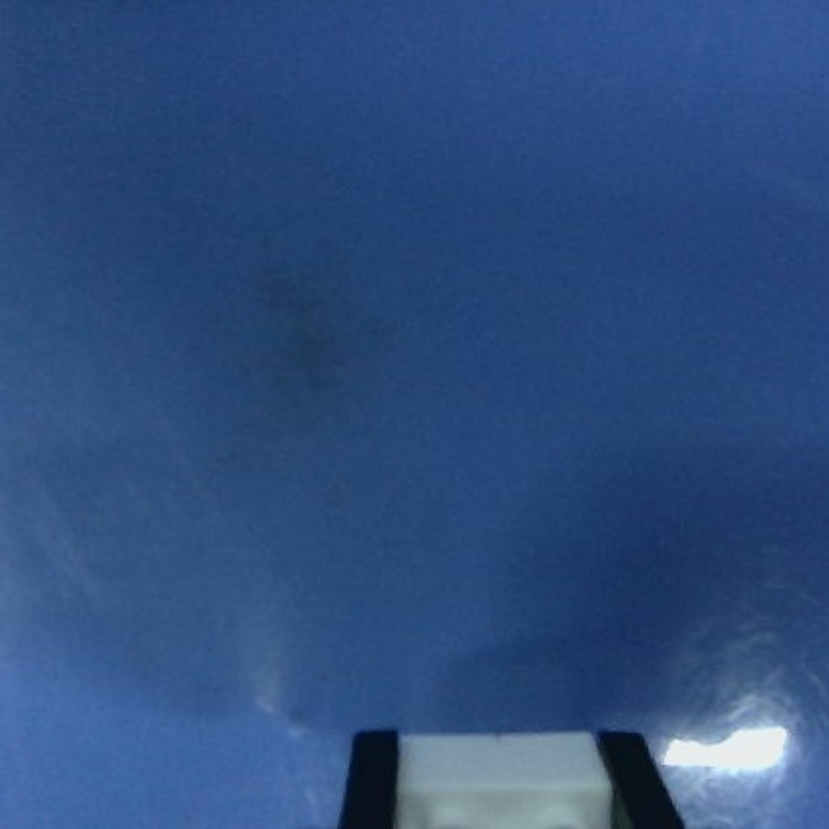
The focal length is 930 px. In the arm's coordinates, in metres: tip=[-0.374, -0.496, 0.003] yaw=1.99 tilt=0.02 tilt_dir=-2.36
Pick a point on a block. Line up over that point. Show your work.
Block: pixel (502, 819)
Spot straight below the gripper: (506, 780)
Offset right in the image ≈ -0.001 m
Offset up in the image ≈ 0.002 m
Image right, in the arm's axes = (cos(yaw), sin(yaw)) = (cos(1.99), sin(1.99)) = (-0.407, 0.913)
Image up, in the arm's axes = (-sin(yaw), cos(yaw)) = (-0.913, -0.407)
Move = offset right × image right + offset up × image up = -0.001 × (-0.407, 0.913) + 0.002 × (-0.913, -0.407) = (-0.001, -0.002) m
New position = tip + move = (-0.374, -0.496) + (-0.001, -0.002) = (-0.375, -0.498) m
Length of the move = √((-0.001)² + (-0.002)²) = 0.002 m
Lined up before the move (within 0.02 m)? 0.002 < 0.02, so yes
